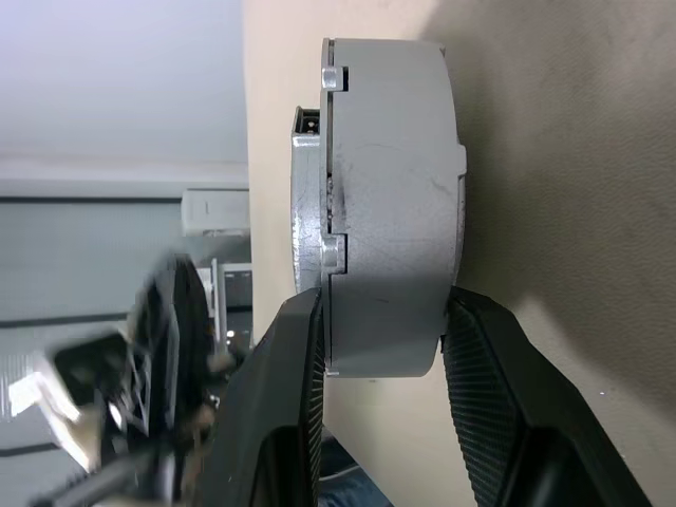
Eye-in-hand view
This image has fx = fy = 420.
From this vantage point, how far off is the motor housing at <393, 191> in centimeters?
~8.2 centimeters
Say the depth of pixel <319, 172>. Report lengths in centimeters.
~8.7 centimeters
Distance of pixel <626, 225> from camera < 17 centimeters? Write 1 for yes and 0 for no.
1
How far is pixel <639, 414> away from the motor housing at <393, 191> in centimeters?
~6.4 centimeters
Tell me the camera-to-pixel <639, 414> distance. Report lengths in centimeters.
~7.9 centimeters
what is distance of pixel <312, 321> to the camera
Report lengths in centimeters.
~7.6 centimeters
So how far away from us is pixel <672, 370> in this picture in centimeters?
~7.4 centimeters
